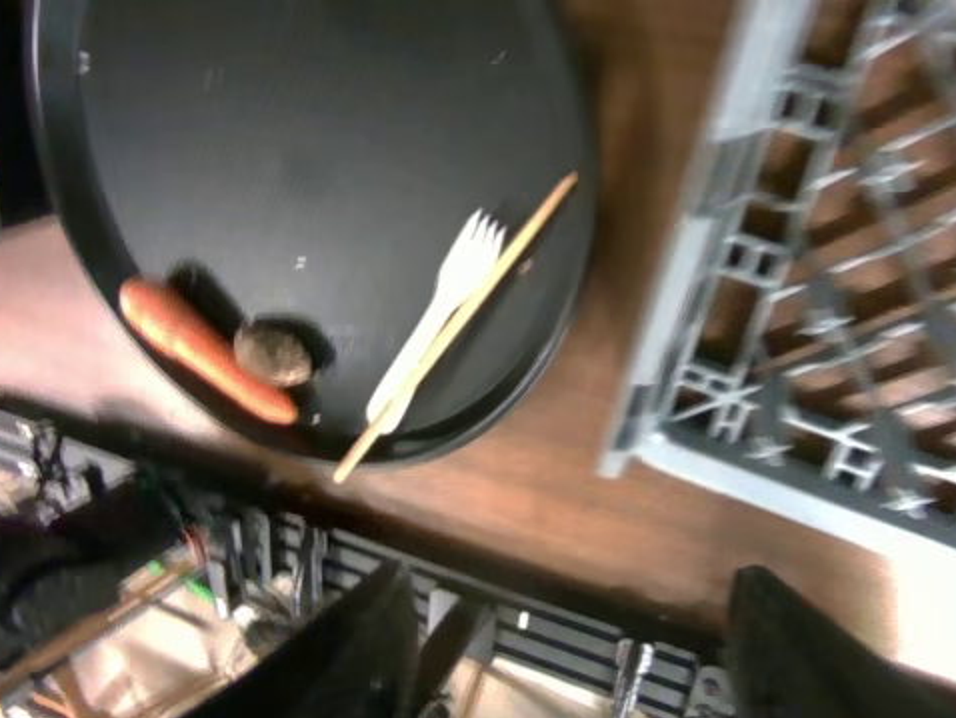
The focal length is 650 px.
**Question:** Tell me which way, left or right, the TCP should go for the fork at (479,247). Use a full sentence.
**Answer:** Aligning the TCP with the fork at (479,247) requires a shift to the left.

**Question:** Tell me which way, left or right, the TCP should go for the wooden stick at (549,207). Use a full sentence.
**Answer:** Aligning the TCP with the wooden stick at (549,207) requires a shift to the left.

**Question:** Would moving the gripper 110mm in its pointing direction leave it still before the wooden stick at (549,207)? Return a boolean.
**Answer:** True

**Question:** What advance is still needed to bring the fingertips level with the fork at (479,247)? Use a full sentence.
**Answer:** The approach-axis offset between the TCP and the fork at (479,247) is 271mm.

